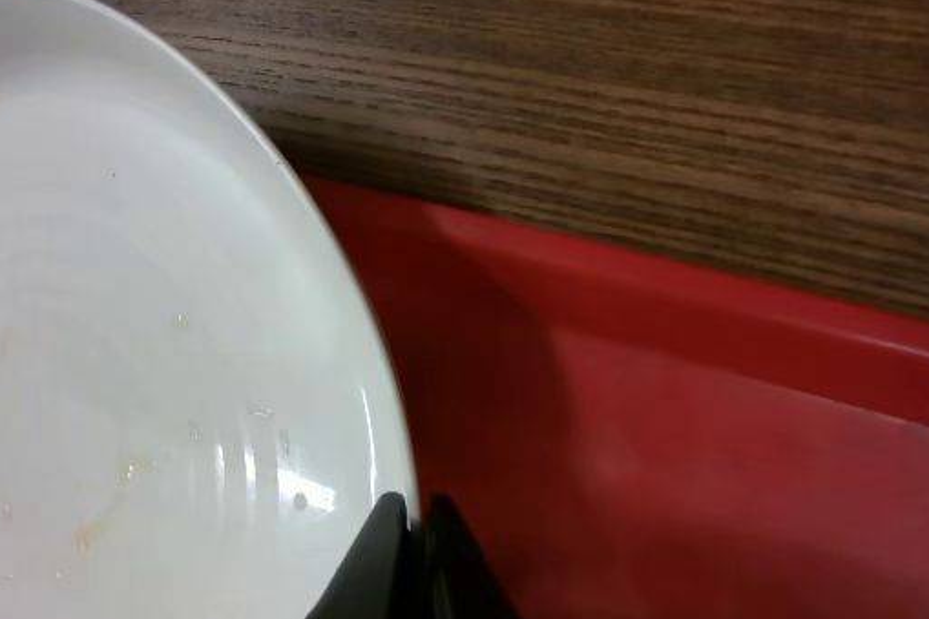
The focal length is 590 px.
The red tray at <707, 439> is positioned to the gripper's right.
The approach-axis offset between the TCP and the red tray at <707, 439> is 1.2 cm.
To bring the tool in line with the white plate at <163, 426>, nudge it left.
